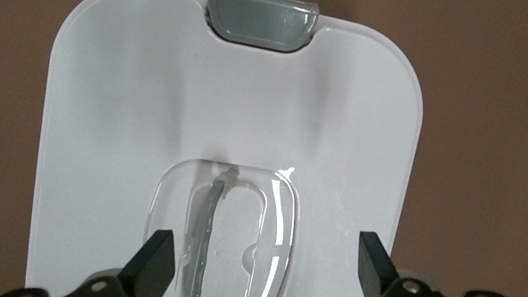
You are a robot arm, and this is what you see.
Aligning the TCP with the lid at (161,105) requires a shift to the left.
The forward offset of the lid from the gripper's fingertips along the gripper's axis is 5.0 cm.
Seen from the wrist camera, the lid sits off the gripper axis vertically, at 6.9 cm up.
